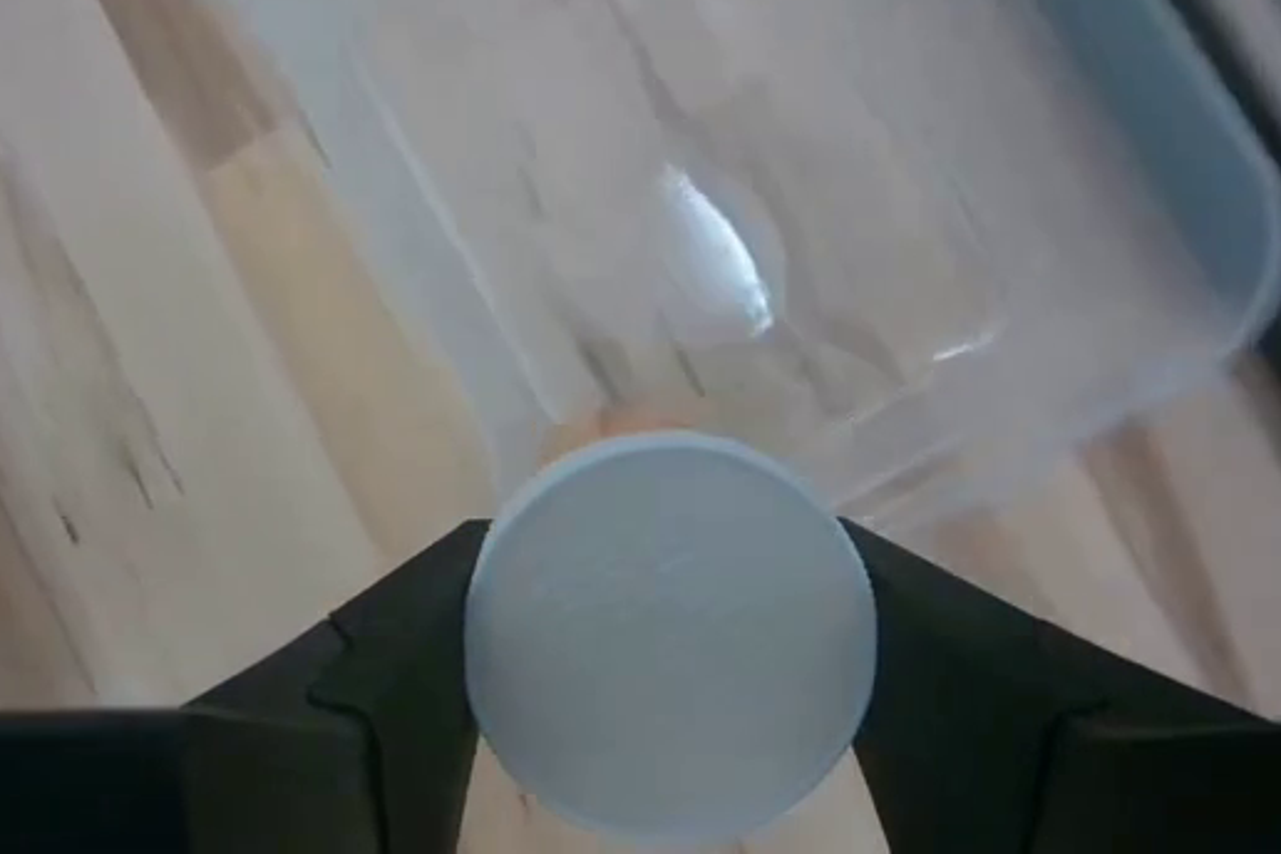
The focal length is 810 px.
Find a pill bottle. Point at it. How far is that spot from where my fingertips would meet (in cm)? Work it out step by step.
Where the fingertips would meet: at (656, 548), depth ~ 10.9 cm
Pill bottle: at (669, 636), depth ~ 8.5 cm
Forward = object depth - fingertip depth = 8.5 - 10.9 = -2.4 cm
Right of the fingertips ~ -0.1 cm
Down from the fingertips ~ 0.5 cm
Total distance = sqrt(forward**2 + right**2 + down**2) = sqrt((-2.4)**2 + (-0.1)**2 + 0.5**2) = 2.5 cm
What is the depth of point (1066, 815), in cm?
5.7
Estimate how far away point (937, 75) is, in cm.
21.0
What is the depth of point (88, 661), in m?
0.238
